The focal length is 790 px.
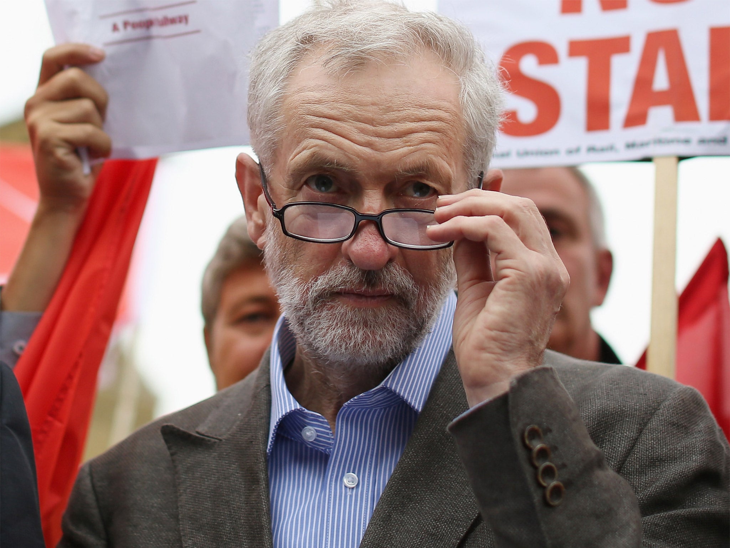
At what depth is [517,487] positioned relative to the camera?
1717 mm

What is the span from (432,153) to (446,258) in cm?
32

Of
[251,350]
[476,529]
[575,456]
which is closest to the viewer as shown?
[575,456]

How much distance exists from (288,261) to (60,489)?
1371 mm

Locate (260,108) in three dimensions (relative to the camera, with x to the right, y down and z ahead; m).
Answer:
(-0.34, -0.53, 2.54)

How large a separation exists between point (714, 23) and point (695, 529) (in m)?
2.05

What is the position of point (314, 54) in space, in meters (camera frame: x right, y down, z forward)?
(-0.16, -0.67, 2.41)

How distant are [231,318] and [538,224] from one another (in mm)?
2209

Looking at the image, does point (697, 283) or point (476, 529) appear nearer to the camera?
point (476, 529)

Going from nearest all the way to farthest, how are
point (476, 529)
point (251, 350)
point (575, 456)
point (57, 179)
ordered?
point (575, 456)
point (476, 529)
point (57, 179)
point (251, 350)

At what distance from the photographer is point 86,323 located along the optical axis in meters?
3.06

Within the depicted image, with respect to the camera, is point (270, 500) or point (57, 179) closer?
point (270, 500)

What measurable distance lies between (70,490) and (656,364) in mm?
2260

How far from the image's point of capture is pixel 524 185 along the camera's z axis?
151 inches

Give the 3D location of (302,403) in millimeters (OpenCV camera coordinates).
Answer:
(-207, 431, 2619)

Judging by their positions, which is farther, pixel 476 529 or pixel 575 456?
pixel 476 529

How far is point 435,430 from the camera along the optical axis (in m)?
2.22

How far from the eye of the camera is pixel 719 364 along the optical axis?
3.29 m

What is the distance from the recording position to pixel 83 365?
10.0 ft

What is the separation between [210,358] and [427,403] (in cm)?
203

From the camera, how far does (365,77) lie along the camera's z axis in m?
2.28

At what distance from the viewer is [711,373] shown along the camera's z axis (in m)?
3.29

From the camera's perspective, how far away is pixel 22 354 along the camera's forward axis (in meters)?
2.97
